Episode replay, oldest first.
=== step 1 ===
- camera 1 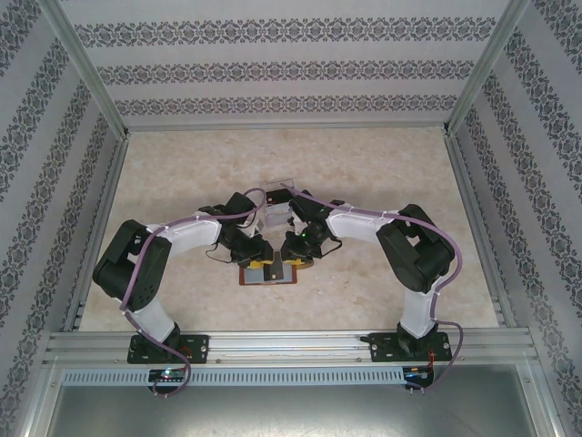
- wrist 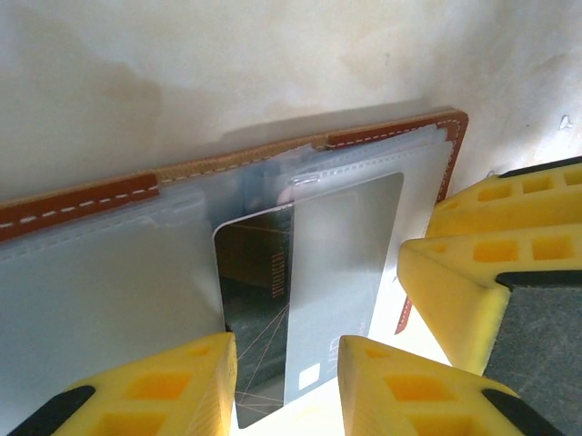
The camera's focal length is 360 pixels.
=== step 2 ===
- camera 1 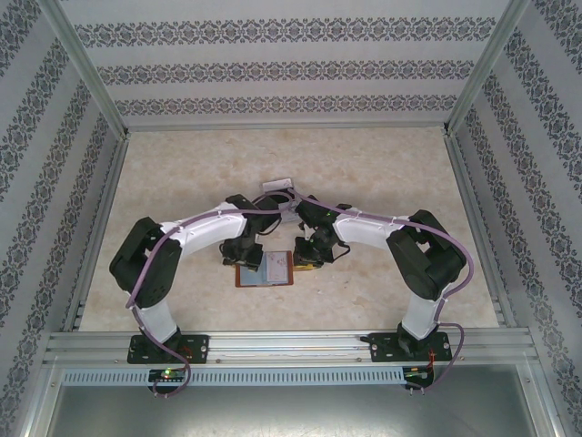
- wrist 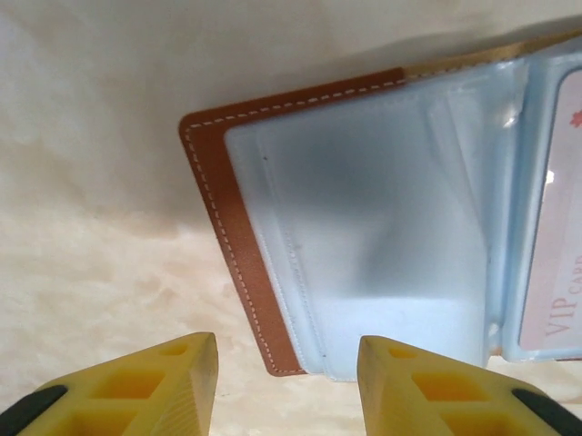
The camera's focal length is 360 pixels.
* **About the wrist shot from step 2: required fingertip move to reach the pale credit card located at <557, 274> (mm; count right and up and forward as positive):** [74, 16, 13]
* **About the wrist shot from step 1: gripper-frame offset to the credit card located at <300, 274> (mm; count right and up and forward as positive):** [3, 15, 14]
